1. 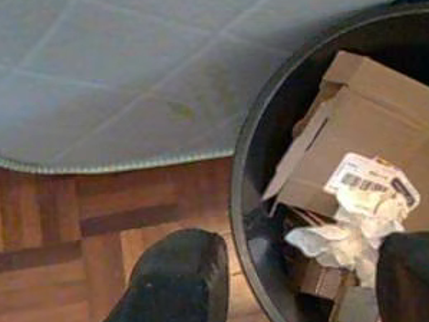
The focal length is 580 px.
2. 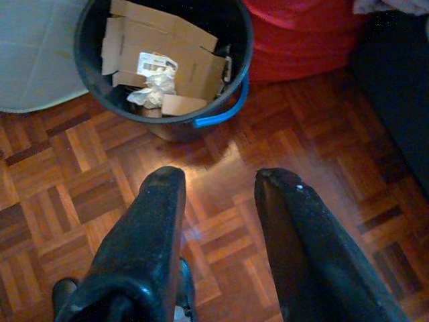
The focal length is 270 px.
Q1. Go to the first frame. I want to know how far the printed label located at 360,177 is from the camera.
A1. 52.9 centimetres.

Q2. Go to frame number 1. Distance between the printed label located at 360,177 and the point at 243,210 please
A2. 17.6 centimetres.

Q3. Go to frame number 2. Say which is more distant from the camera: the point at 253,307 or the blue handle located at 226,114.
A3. The point at 253,307.

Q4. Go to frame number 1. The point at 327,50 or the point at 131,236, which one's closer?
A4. The point at 327,50.

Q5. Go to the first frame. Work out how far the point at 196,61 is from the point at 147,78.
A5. 4.7 centimetres.

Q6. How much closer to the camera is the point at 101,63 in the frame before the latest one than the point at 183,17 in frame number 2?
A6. 9.9 centimetres.

